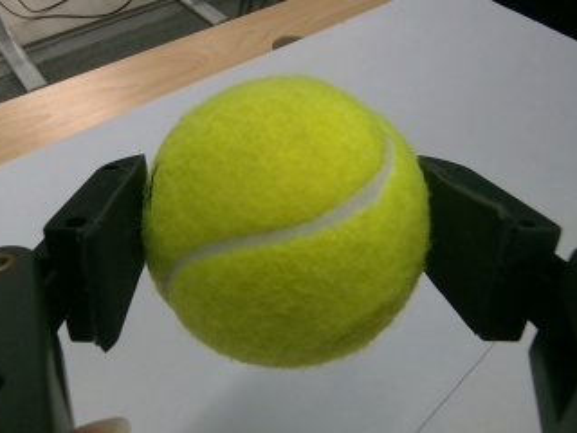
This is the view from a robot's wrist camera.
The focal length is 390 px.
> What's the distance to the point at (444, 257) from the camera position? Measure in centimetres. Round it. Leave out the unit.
10
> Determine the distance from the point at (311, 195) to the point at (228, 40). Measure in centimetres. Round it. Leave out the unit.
43
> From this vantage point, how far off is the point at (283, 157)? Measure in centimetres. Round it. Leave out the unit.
6
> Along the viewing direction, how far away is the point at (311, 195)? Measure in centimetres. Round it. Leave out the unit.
6
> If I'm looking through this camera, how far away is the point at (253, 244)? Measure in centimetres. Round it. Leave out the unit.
6
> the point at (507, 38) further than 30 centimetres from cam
Yes.
